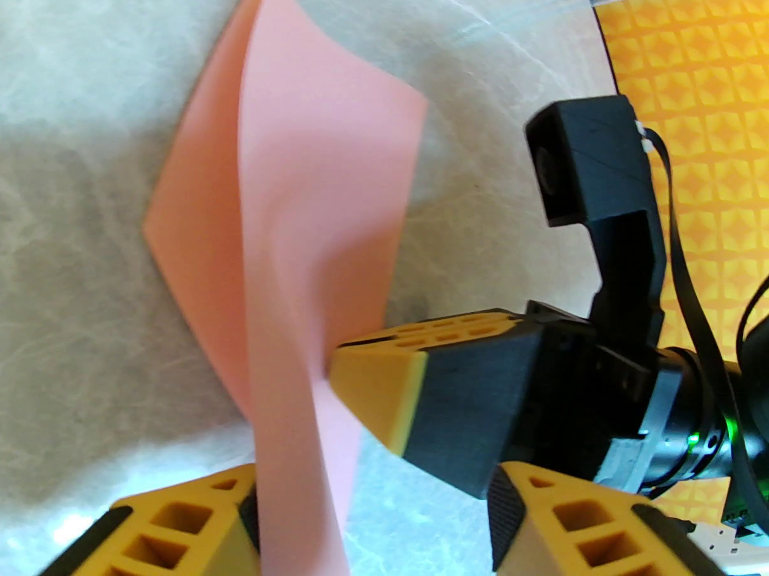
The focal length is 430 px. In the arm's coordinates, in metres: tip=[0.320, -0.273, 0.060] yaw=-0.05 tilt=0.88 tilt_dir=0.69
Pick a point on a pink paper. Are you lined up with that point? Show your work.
Pink paper: pixel (331, 129)
Where the gripper would land, going straight down: (249, 418)
Error right in the image ≈ 0.033 m
Error up in the image ≈ 0.102 m
Image right, in the arm's axes = (cos(yaw), sin(yaw)) = (cos(-0.05), sin(-0.05)) = (0.999, -0.050)
Image up, in the arm's axes = (-sin(yaw), cos(yaw)) = (0.050, 0.999)
Move = error right * image right + error up * image up = 0.033 * (0.999, -0.050) + 0.102 * (0.050, 0.999) = (0.038, 0.100) m
Goal = tip + move = (0.320, -0.273) + (0.038, 0.100) = (0.358, -0.173) m
Length of the move = sqrt(0.038^2 + 0.100^2) = 0.107 m
Lined up (within 0.02 m)? 0.107 >= 0.02, so no
